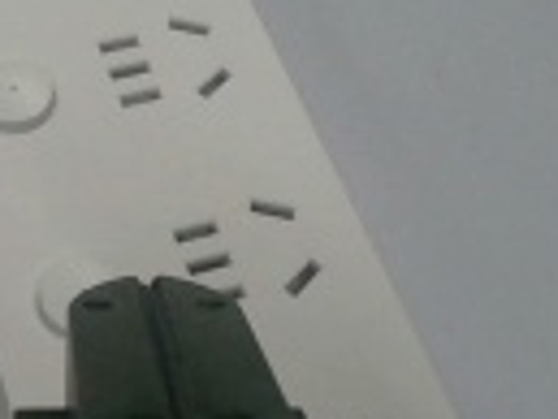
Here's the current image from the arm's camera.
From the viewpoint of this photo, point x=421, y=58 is 0.237 metres away.
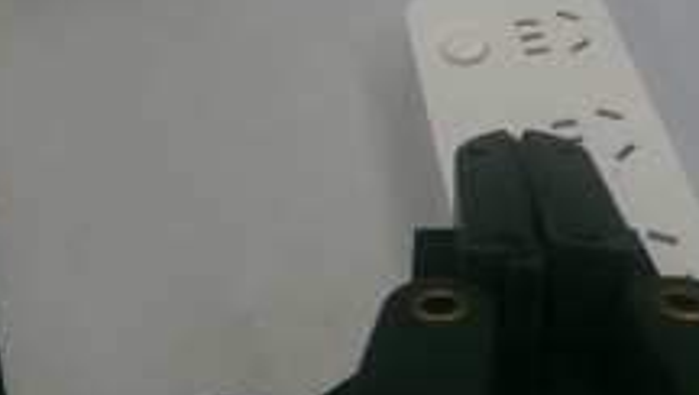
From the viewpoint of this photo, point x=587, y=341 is 0.074 metres away.
